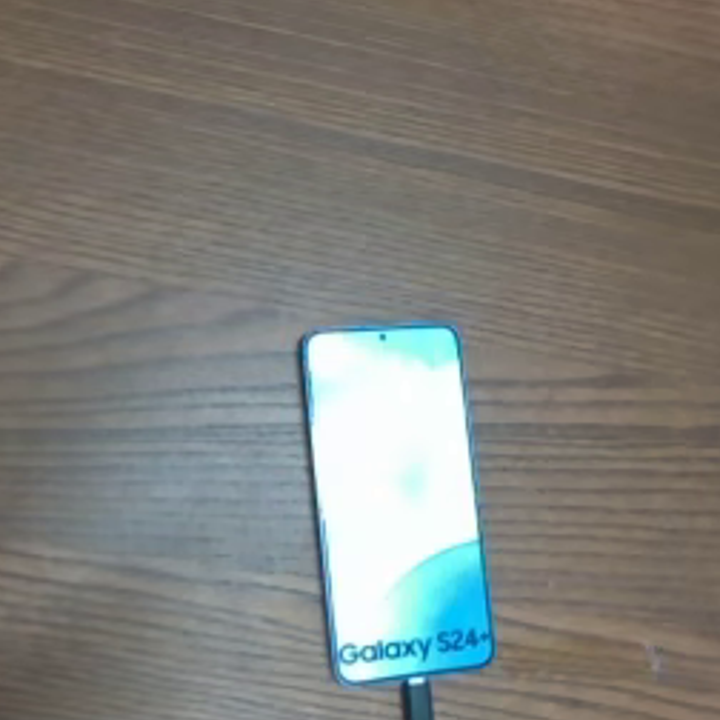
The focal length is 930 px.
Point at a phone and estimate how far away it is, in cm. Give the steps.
Pixel: (384, 370)
Edges: (377, 326), (415, 676)
Apparent span = √((415 - 377)² + (676 - 326)²) = 352 px
Physical span ≈ 15.7 cm
Distance from the camera = focal length · physical span / apparent span = 930 · 15.7 / 352 = 41.5 cm
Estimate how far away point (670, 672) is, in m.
0.444
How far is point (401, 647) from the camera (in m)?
0.409
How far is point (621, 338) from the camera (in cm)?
45.9
